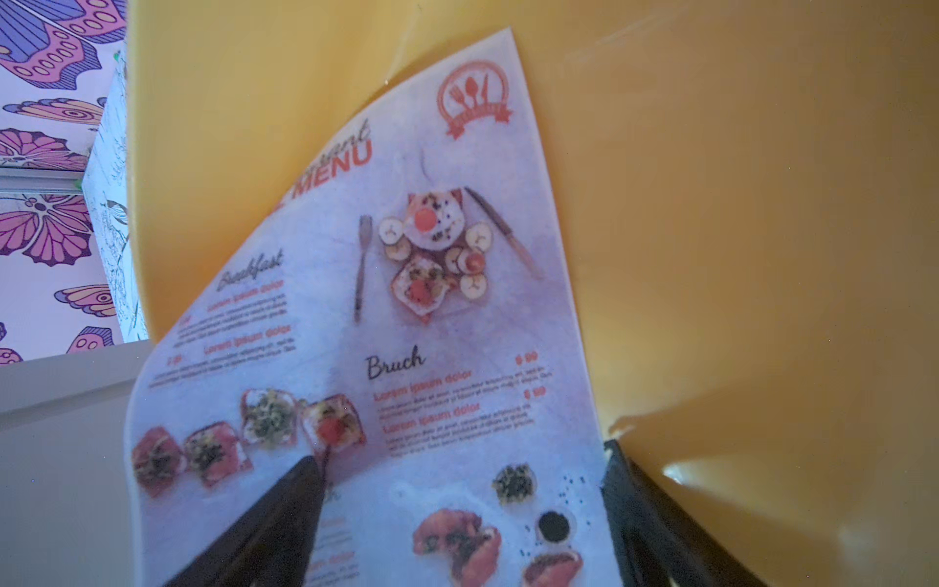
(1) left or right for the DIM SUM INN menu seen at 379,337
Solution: Left.
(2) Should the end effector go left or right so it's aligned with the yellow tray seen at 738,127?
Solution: Right.
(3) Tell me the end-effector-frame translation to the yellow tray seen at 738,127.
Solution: Right 5.7cm / up 8.5cm / forward 1.3cm.
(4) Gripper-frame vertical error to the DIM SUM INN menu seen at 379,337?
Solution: Up 3.5cm.
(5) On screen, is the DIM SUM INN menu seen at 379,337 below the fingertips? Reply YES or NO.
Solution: NO.
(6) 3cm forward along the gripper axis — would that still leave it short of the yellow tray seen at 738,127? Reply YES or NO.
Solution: NO.
